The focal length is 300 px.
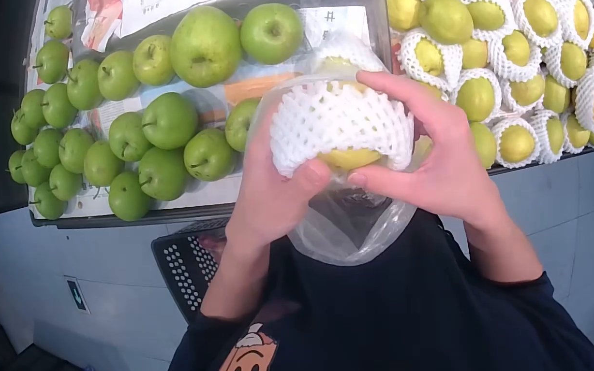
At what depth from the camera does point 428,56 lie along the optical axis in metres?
0.32

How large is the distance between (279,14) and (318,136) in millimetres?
223

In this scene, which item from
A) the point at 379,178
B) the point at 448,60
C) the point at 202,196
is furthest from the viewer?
the point at 202,196

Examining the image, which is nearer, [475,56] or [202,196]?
[475,56]

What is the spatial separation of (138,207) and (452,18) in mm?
504

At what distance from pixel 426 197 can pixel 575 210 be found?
1907mm

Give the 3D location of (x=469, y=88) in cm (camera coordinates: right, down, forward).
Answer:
(22.7, -12.8, 33.7)

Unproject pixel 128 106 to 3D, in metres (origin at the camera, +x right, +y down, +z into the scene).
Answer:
(-0.285, -0.120, 0.428)

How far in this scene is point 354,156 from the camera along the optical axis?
0.20 meters

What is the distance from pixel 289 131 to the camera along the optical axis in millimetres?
182

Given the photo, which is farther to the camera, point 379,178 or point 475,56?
point 475,56

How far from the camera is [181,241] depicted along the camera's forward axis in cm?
111.8

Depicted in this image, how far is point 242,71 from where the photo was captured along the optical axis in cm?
39.7

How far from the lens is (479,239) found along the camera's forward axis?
0.825 ft

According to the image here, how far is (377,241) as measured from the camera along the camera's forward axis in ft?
0.79

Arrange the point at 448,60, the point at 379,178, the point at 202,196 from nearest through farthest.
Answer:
the point at 379,178
the point at 448,60
the point at 202,196

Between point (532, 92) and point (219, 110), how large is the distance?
0.46 meters

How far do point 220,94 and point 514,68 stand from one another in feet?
1.36

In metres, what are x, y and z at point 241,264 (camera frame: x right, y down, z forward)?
(-0.053, 0.074, 0.272)

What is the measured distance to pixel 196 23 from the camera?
30.1 centimetres

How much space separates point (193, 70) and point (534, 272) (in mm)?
482

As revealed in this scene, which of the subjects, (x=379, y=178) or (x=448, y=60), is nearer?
(x=379, y=178)

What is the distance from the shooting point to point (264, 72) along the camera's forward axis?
0.40 m
